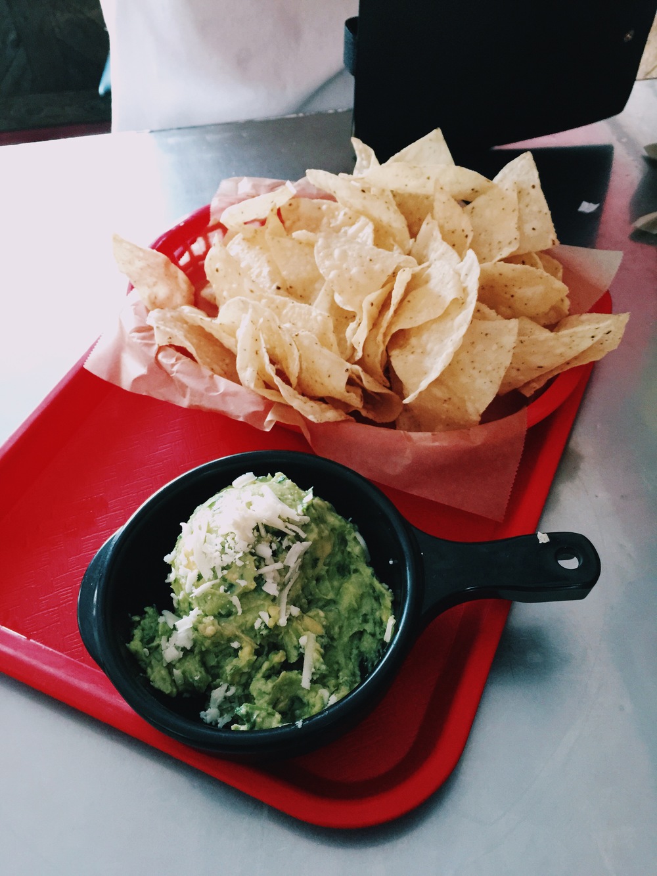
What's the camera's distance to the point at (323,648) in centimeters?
approximately 36.4 cm
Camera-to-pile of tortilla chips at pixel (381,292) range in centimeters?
approximately 45.4 cm
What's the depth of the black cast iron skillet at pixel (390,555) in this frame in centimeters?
approximately 39.1 cm
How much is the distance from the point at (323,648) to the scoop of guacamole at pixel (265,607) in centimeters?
approximately 2.9 cm
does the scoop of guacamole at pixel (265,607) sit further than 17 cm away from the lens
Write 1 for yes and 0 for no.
1
